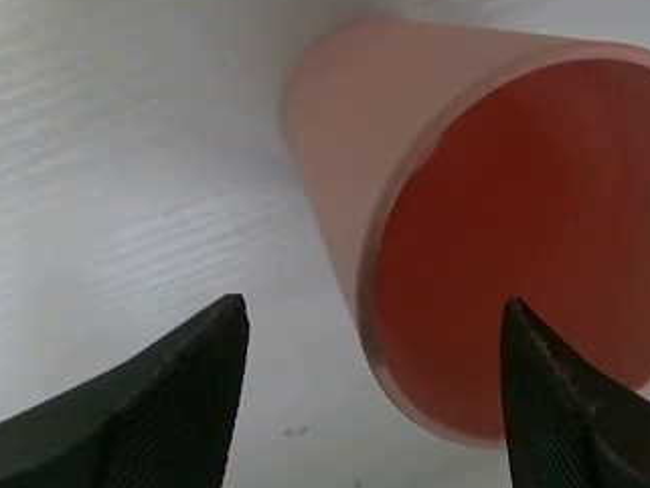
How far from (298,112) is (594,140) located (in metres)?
0.083

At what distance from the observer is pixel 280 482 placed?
31.7 centimetres

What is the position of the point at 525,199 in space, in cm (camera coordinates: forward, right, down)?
(22.5, 5.8, -1.3)

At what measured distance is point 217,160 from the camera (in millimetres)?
259

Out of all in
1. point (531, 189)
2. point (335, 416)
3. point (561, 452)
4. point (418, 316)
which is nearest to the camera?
point (561, 452)

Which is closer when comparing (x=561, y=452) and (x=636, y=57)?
(x=561, y=452)

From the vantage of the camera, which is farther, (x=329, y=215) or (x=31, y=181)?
(x=31, y=181)

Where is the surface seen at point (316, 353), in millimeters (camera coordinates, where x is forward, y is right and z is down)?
(298, -2, 40)

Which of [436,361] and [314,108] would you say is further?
[314,108]

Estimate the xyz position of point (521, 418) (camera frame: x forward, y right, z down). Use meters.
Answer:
(0.108, 0.027, 0.024)

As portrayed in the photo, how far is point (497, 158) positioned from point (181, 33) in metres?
0.103

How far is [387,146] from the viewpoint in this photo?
0.146 m

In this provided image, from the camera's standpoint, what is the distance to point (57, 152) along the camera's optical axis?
9.66 inches

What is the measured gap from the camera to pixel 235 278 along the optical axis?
0.277 metres

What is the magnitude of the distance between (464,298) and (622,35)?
133mm

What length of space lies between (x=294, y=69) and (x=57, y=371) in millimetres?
127

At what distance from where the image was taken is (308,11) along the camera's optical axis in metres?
0.248

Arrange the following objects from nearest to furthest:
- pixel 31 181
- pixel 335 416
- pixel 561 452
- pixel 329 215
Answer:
pixel 561 452
pixel 329 215
pixel 31 181
pixel 335 416

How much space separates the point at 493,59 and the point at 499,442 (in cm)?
8.0

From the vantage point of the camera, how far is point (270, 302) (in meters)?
0.285

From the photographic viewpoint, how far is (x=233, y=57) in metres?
0.248

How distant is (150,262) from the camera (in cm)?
26.7

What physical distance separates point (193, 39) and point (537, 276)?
124mm
